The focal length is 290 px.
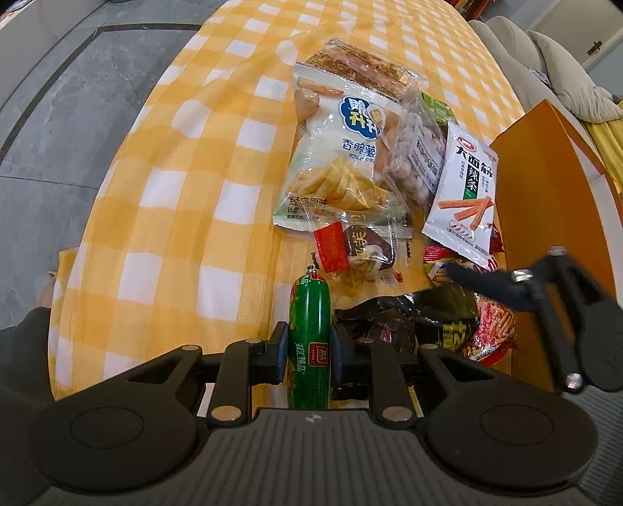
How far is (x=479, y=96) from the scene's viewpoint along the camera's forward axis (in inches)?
13.77

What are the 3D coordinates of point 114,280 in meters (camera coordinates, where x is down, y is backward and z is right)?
(0.012, -0.141, -0.116)

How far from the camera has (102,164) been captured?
542 mm

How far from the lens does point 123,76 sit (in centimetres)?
62.2

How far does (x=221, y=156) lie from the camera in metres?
0.186

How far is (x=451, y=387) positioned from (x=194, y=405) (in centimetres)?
7.6

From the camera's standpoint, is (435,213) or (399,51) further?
(399,51)

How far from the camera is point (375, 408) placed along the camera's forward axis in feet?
0.206

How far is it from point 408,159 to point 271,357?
159 mm

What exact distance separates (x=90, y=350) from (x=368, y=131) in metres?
0.222

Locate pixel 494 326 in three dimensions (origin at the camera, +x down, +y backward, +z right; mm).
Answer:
(48, -175, 130)

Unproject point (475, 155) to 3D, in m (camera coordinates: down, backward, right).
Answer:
(-0.094, -0.221, 0.147)

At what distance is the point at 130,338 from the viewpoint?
13.5 cm

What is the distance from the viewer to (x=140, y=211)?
15.8 centimetres

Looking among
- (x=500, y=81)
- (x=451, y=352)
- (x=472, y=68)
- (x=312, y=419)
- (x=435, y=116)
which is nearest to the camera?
(x=312, y=419)

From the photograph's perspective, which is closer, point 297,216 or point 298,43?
point 297,216

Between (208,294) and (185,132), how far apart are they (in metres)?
0.120

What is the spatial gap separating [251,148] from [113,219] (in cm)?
10.7

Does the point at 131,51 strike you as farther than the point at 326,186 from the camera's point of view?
Yes

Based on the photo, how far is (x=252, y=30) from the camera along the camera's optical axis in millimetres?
245

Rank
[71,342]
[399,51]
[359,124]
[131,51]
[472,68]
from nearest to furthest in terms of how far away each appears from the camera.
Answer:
[71,342]
[359,124]
[399,51]
[472,68]
[131,51]

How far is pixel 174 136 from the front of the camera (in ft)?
0.585

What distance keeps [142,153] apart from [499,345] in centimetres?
28.9
